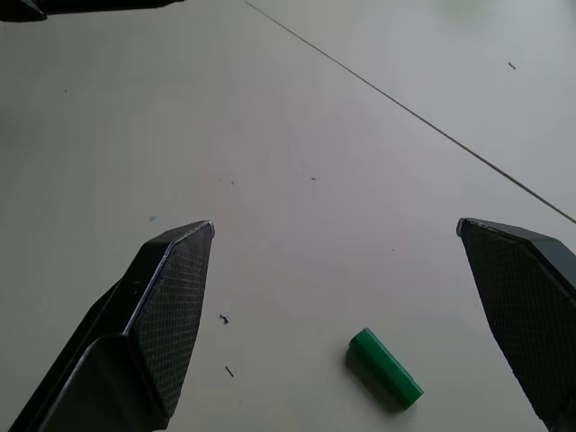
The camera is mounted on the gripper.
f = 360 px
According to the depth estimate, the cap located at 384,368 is 14.5 cm from the camera.
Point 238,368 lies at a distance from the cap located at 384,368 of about 6.1 cm.
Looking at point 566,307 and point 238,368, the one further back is point 238,368.
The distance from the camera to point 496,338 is 8.4 cm.
